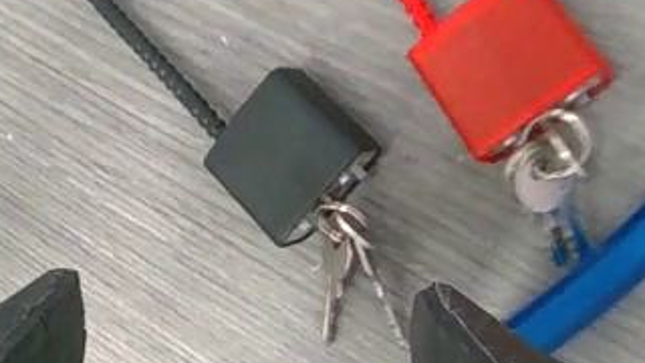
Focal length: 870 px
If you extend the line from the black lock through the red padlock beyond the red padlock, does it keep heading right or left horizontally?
right

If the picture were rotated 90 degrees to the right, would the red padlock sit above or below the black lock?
below

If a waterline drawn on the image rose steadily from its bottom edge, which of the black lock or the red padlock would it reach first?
the black lock

